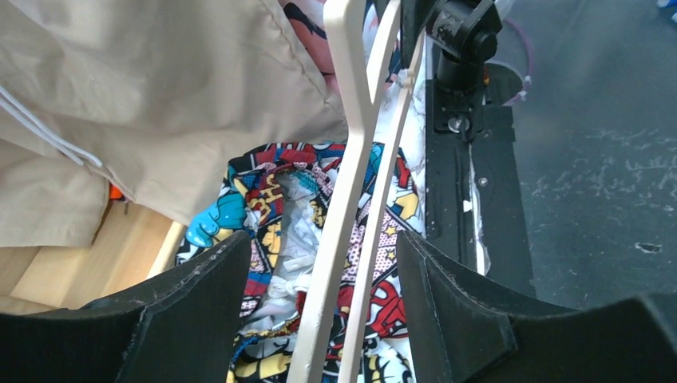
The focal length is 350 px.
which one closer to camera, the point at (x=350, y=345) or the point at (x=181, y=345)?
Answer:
the point at (x=181, y=345)
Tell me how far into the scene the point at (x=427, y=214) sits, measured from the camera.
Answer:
450 millimeters
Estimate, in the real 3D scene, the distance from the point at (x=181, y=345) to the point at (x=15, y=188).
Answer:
534 millimeters
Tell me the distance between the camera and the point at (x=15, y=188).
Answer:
445 millimeters
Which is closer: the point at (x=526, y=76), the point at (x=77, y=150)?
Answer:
the point at (x=77, y=150)
